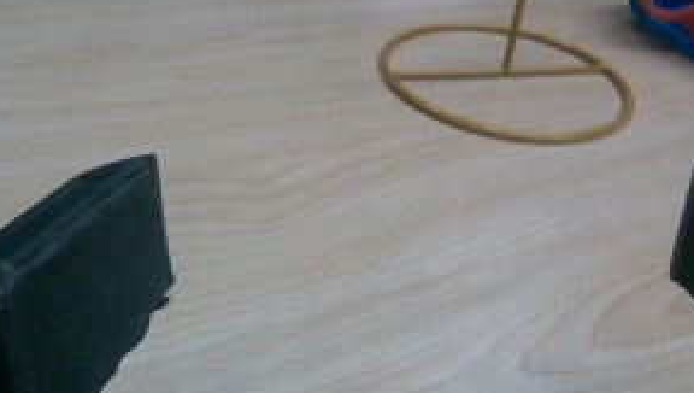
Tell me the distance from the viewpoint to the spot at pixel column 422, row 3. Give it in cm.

About 43.3 centimeters

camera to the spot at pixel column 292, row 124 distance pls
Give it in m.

About 0.268 meters

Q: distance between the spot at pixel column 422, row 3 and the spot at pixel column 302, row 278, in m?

About 0.322 meters

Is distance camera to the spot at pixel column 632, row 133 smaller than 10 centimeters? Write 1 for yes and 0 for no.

0

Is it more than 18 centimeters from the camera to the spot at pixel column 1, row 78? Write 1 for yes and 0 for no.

1

